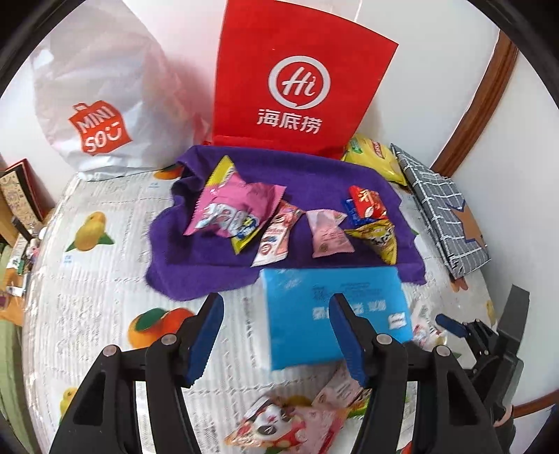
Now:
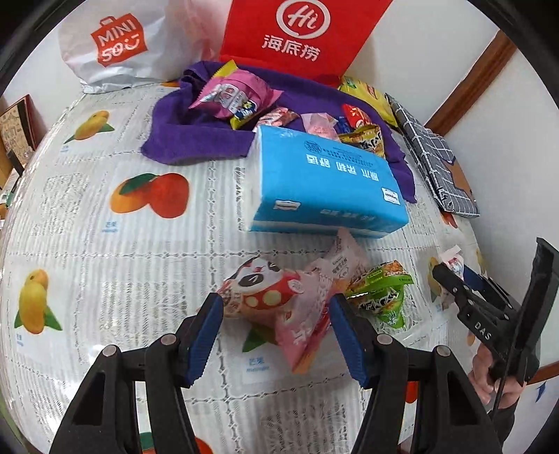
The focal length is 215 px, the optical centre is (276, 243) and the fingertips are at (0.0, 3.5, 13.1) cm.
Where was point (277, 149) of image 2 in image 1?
[283, 305]
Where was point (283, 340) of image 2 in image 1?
out of view
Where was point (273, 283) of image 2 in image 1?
[284, 434]
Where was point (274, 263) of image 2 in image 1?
[286, 402]
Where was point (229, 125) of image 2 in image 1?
[230, 247]
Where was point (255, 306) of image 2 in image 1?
[271, 446]
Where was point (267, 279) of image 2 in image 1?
[280, 430]
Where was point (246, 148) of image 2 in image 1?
[251, 281]
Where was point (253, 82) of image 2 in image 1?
[251, 196]
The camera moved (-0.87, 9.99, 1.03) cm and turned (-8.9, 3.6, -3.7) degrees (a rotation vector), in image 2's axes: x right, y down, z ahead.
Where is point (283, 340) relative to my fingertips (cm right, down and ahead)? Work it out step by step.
Match in image 1: out of view, so can't triangulate
Depth by eye ≈ 12.3 cm
Right of the camera ≈ 0.4 cm
Down from the camera ≈ 6.0 cm
Offset = (right, down, depth) − fingertips = (0.4, 6.0, 12.3) − (0.0, 3.5, 13.1) = (0.4, 2.5, -0.8) cm
Between the fingers? no
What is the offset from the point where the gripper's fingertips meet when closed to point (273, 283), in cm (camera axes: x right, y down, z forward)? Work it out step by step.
Match in image 1: (284, 434)
Lens distortion: too large to triangulate
Depth by eye ≈ 12.3 cm
Right of the camera = (x − centre x) × depth / focal length = (273 − 276) × 12.3 / 215 = -0.2 cm
Down from the camera = (y − centre y) × depth / focal length = (283 − 243) × 12.3 / 215 = 2.3 cm
Offset = (right, down, depth) − fingertips = (-0.2, 2.3, 12.3) − (0.0, 3.5, 13.1) = (-0.2, -1.2, -0.8) cm
Between the fingers? maybe
